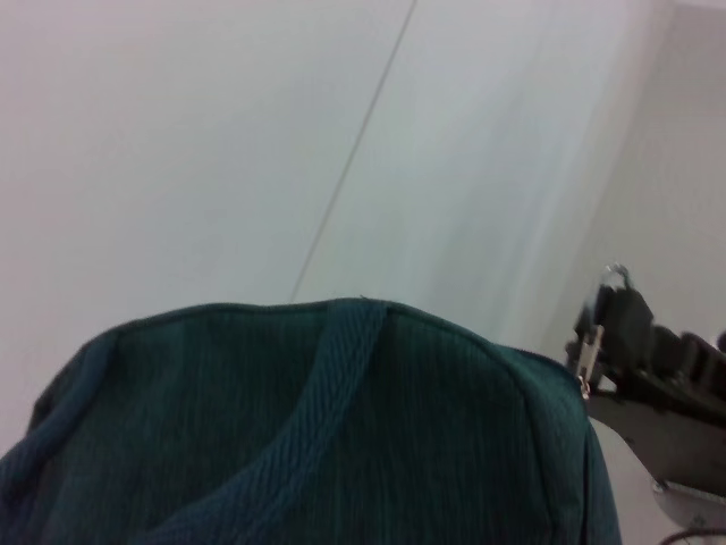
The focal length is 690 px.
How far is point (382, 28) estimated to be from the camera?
0.607 m

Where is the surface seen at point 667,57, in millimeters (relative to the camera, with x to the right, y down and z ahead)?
(641, -450, 1437)

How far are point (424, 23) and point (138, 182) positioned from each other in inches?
13.66

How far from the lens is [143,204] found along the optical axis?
45.4 cm

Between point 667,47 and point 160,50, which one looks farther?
point 667,47

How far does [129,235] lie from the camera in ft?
1.487

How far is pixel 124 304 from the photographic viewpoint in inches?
18.47

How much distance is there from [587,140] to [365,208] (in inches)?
27.14

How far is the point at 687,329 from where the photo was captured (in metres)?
1.383

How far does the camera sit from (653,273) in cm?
140.8

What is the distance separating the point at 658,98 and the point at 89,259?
1325mm

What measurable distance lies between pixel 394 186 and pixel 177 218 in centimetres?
29.0

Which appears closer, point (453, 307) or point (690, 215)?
point (453, 307)

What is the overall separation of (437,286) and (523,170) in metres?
0.244

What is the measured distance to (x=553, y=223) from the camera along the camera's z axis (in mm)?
1220

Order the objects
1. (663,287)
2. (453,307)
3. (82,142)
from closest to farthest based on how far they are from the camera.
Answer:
(82,142) < (453,307) < (663,287)

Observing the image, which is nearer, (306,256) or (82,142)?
(82,142)

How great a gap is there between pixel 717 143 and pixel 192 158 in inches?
49.66

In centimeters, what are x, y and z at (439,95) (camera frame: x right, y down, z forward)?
(8.8, -18.9, 72.9)

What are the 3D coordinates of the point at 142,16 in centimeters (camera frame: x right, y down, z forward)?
(-12.4, -15.1, 40.5)

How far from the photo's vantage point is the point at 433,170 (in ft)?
2.548

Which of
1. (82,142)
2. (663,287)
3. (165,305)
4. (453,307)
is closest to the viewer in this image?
(82,142)

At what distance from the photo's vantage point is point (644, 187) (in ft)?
4.688
